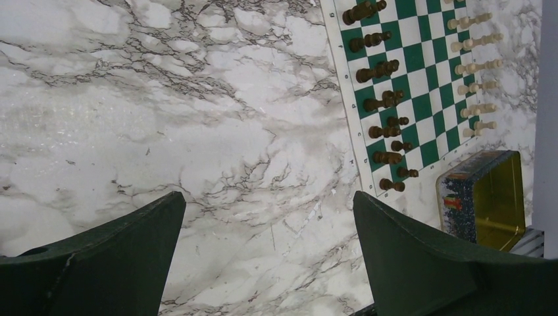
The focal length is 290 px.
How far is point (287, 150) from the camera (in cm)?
31.9
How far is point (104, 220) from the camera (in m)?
0.233
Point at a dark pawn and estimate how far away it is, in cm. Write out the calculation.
Pixel: (403, 172)
Opposite edges: (397, 172), (418, 172)
Size in pixels = 418 - 397 = 21 px
Real size ≈ 2.8 cm
Depth = focal length · real size / size in pixels = 290 · 2.8 / 21 = 38.7 cm
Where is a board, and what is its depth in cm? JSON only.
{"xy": [415, 19], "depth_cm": 41.0}
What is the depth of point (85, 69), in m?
0.220
